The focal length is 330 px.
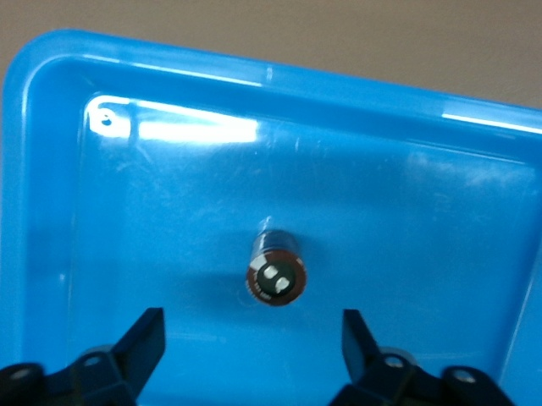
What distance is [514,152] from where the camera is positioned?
186mm

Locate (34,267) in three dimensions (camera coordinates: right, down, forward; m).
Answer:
(-0.133, 0.034, 0.180)

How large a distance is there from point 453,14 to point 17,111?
234 mm

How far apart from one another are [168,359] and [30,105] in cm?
16.8

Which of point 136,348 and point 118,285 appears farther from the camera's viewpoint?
point 118,285

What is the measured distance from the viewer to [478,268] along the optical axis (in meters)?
0.205

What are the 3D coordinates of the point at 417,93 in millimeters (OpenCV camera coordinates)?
(70, -55, 159)

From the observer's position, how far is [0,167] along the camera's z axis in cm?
16.3

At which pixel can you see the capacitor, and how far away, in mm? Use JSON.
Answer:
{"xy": [276, 276], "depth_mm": 163}

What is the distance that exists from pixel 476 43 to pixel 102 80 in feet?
0.681

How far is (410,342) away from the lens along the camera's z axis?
0.213 meters

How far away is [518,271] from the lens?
8.08 inches

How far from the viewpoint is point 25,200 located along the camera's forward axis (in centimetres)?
16.9

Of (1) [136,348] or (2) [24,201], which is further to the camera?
(2) [24,201]

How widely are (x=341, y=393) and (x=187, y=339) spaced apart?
0.494 feet

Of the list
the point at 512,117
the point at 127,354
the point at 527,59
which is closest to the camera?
the point at 127,354

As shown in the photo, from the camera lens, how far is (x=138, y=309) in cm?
20.9

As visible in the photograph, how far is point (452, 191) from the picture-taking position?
0.646ft
